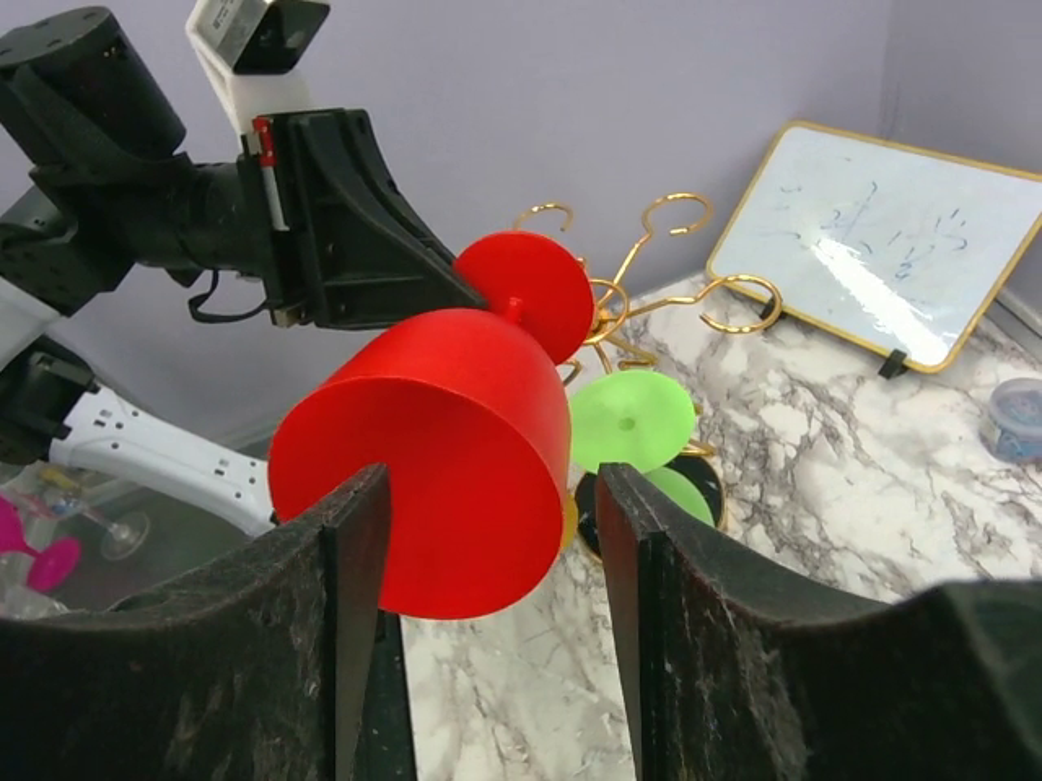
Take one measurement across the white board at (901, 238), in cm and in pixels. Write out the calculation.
Actual span: about 29.3 cm
Opposite edges: (757, 175), (1001, 283)
Apparent span = sqrt((1001 - 757)^2 + (283 - 175)^2) = 267 px
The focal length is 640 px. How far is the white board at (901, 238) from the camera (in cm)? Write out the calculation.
Depth = focal length * actual span / apparent span = 640 * 29.3 / 267 = 70.2 cm
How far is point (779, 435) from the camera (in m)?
0.670
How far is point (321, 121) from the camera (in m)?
0.287
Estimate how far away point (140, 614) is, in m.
0.064
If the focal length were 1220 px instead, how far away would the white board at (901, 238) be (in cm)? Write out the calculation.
Depth = focal length * actual span / apparent span = 1220 * 29.3 / 267 = 133.9 cm
